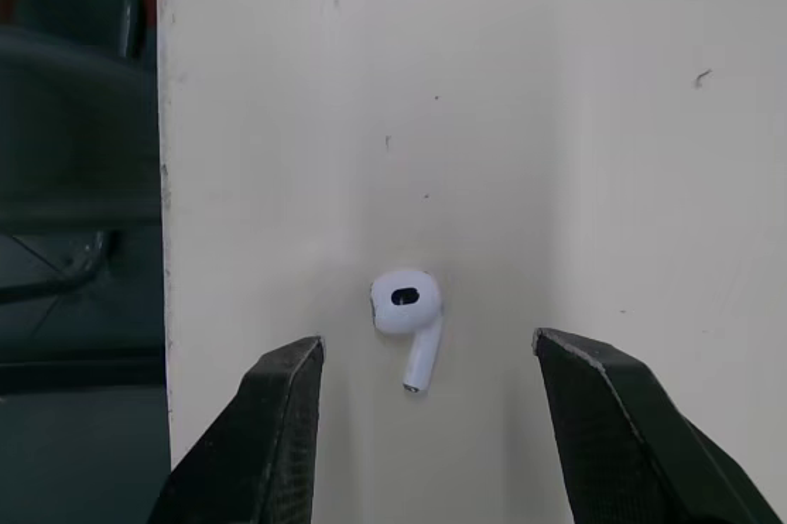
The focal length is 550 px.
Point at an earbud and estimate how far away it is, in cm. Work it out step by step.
Location: (406, 297)
Edges: (402, 270), (417, 392)
Size in pixels = sqrt((417 - 402)**2 + (392 - 270)**2) = 123 px
Real size ~ 3.1 cm
Distance = focal length * real size / size in pixels = 550 * 3.1 / 123 = 13.9 cm
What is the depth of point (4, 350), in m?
0.81
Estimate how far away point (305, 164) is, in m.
0.13
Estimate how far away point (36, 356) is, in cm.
80.3
